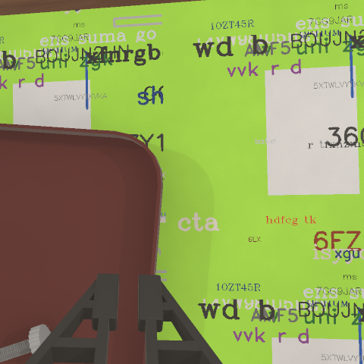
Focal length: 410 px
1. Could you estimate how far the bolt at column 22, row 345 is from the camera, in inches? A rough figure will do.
9 in
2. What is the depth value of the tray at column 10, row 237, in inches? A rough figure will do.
10 in
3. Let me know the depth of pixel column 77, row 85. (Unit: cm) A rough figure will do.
25 cm
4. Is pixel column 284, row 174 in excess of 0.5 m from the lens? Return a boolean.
false
